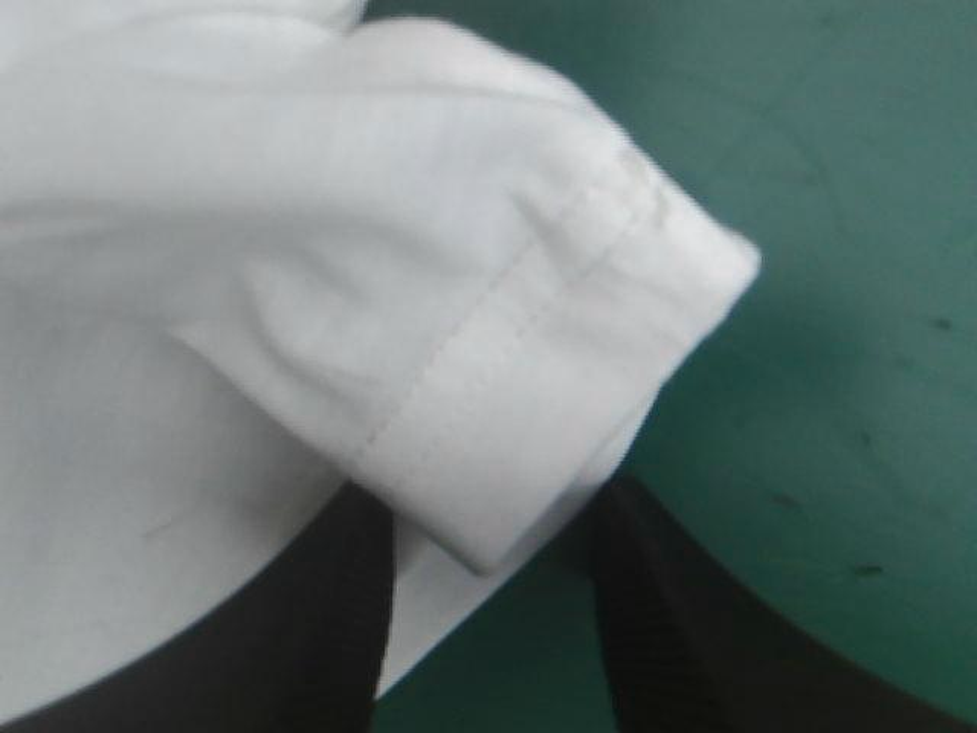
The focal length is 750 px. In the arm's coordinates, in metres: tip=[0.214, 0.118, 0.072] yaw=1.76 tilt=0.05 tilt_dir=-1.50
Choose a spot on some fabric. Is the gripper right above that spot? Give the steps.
Fabric: pixel (310, 255)
Going straight down, the gripper lands at: (495, 529)
Offset right in the image: about -0.022 m
Offset up in the image: about 0.050 m
Image right, in the arm's axes = (cos(yaw), sin(yaw)) = (cos(1.76), sin(1.76)) = (-0.188, 0.982)
Image up, in the arm's axes = (-sin(yaw), cos(yaw)) = (-0.982, -0.188)
Move = offset right * image right + offset up * image up = -0.022 * (-0.188, 0.982) + 0.050 * (-0.982, -0.188) = (-0.045, -0.031) m
Goal = tip + move = (0.214, 0.118) + (-0.045, -0.031) = (0.169, 0.087) m
Length of the move = sqrt((-0.045)^2 + (-0.031)^2) = 0.055 m
Lined up (within 0.02 m)? 0.055 >= 0.02, so no
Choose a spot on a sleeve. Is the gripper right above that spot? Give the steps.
Sleeve: pixel (388, 222)
Going straight down, the gripper lands at: (495, 529)
Offset right in the image: about -0.013 m
Offset up in the image: about 0.055 m
Image right, in the arm's axes = (cos(yaw), sin(yaw)) = (cos(1.76), sin(1.76)) = (-0.188, 0.982)
Image up, in the arm's axes = (-sin(yaw), cos(yaw)) = (-0.982, -0.188)
Move = offset right * image right + offset up * image up = -0.013 * (-0.188, 0.982) + 0.055 * (-0.982, -0.188) = (-0.052, -0.023) m
Goal = tip + move = (0.214, 0.118) + (-0.052, -0.023) = (0.162, 0.095) m
Length of the move = sqrt((-0.052)^2 + (-0.023)^2) = 0.057 m
Lined up (within 0.02 m)? 0.057 >= 0.02, so no
